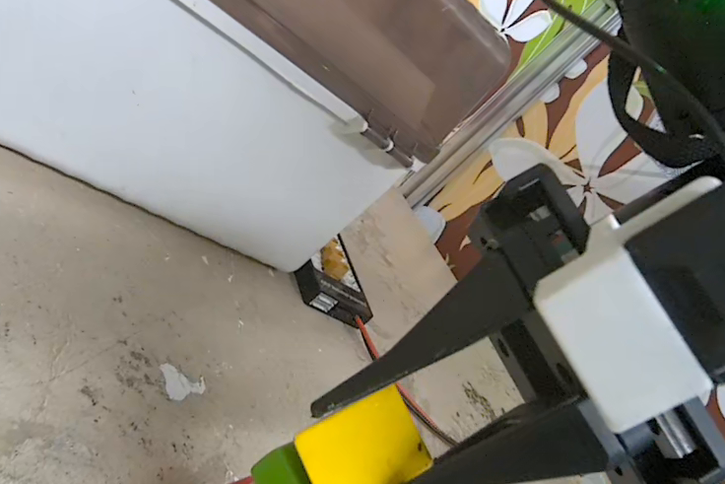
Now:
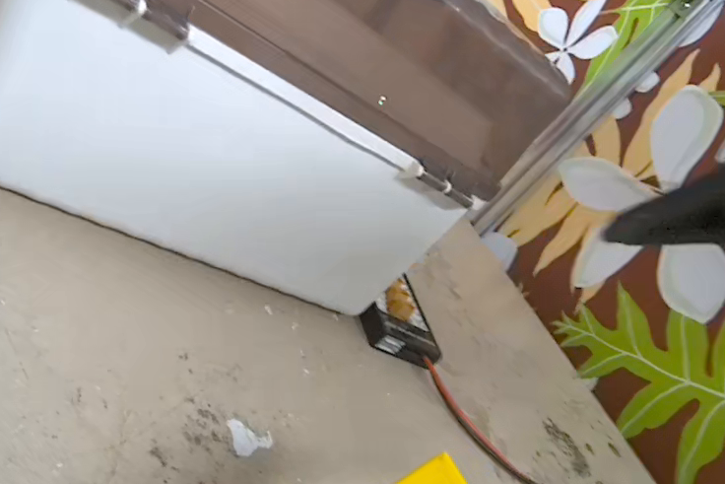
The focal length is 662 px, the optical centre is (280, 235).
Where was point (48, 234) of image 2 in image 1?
out of view
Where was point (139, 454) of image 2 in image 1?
[69, 392]
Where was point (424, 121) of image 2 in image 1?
[370, 77]
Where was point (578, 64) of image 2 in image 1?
[514, 45]
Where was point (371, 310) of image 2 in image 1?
[306, 267]
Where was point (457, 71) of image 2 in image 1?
[406, 28]
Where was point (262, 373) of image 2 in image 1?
[197, 321]
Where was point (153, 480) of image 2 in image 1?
[83, 418]
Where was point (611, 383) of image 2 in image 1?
hidden
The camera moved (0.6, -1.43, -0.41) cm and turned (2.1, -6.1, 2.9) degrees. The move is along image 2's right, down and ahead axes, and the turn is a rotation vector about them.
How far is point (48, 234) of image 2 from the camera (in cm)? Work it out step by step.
Match in image 1: out of view, so can't triangulate
Depth ≈ 36.6 cm
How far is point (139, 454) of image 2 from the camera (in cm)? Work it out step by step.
Match in image 1: (69, 392)
Lens distortion: small, but non-square pixels can throw off triangulation
Depth ≈ 30.5 cm
